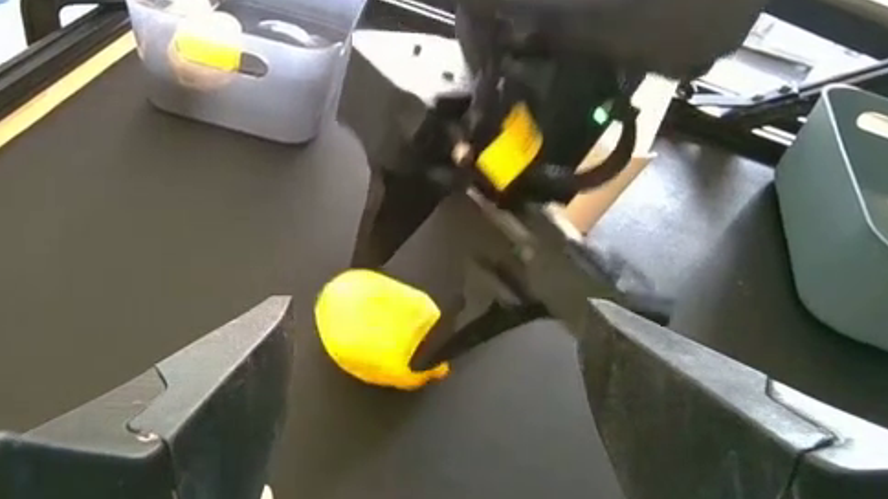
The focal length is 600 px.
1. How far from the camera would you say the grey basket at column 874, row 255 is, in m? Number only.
0.339
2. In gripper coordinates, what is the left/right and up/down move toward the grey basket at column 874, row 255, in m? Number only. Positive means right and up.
0.278, -0.078
